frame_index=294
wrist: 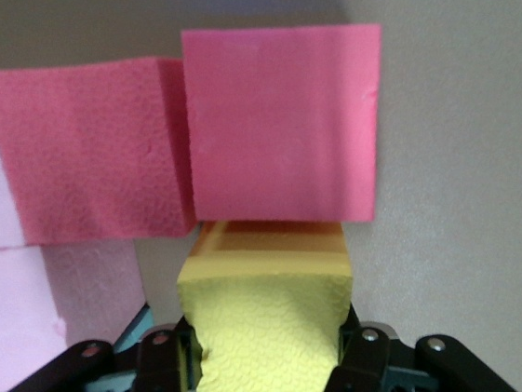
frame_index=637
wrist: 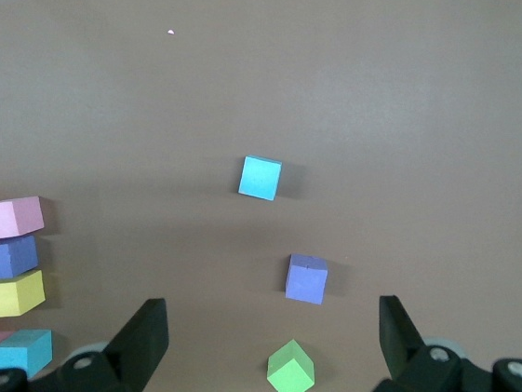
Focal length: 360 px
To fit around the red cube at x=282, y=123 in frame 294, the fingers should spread 5.7 cm.
